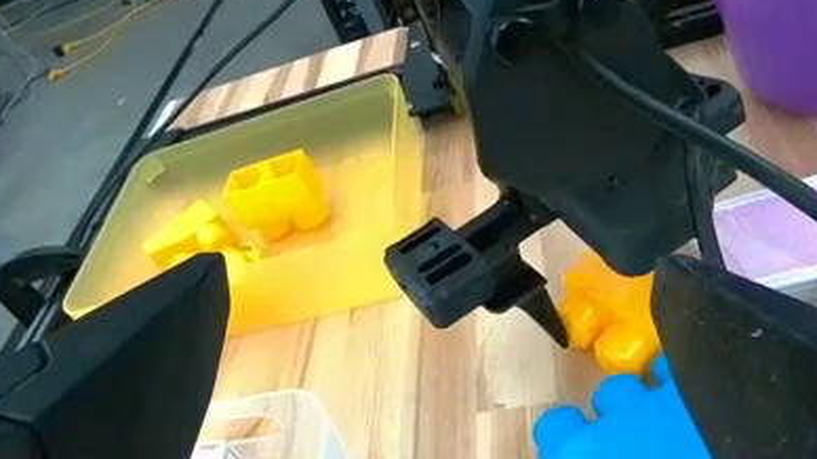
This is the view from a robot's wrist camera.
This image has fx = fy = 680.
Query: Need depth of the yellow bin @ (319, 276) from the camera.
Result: 44 centimeters.
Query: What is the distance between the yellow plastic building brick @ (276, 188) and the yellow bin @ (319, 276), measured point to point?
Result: 10 centimeters.
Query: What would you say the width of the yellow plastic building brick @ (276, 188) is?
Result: 7 centimeters.
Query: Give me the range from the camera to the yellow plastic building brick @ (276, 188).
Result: 52 centimeters.
